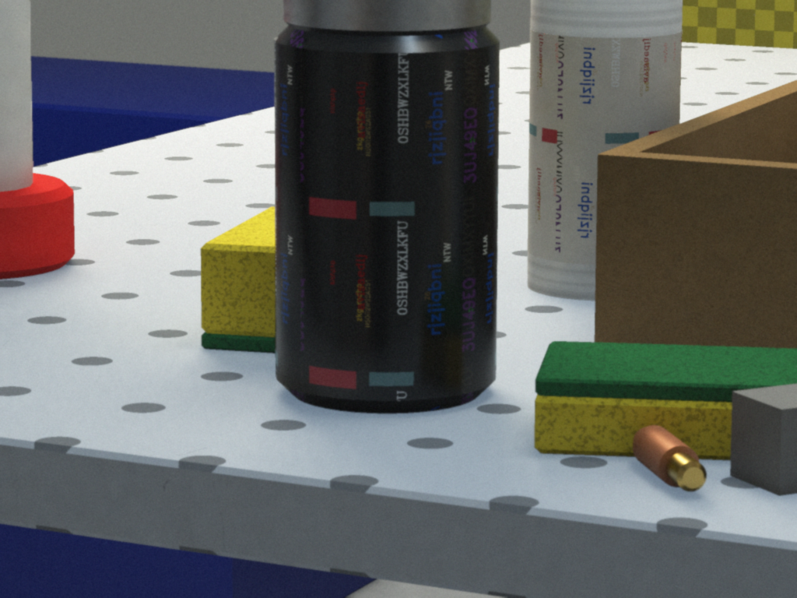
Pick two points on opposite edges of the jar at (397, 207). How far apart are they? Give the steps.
Physical size ≈ 7.7 cm
Opposite edges: (275, 207), (497, 207)
Apparent size = 497 − 275 = 222 px
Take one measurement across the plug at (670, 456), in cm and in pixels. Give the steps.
Physical size ≈ 1.3 cm
Opposite edges: (656, 475), (683, 442)
Apparent size = √((683 − 656)² + (475 − 442)²) = 43 px
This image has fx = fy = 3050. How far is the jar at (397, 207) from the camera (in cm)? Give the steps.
Depth = focal length × physical size ÷ apparent size = 3050 × 7.7 ÷ 222 = 105.8 cm
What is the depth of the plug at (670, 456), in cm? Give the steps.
Depth = focal length × physical size ÷ apparent size = 3050 × 1.3 ÷ 43 = 92.2 cm
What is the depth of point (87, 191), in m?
1.509
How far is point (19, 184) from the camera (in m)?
1.301
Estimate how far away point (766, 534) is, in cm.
90.5
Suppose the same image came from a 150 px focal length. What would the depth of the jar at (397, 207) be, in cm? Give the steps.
Depth = focal length × physical size ÷ apparent size = 150 × 7.7 ÷ 222 = 5.2 cm
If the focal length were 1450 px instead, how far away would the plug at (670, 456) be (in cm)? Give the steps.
Depth = focal length × physical size ÷ apparent size = 1450 × 1.3 ÷ 43 = 43.8 cm
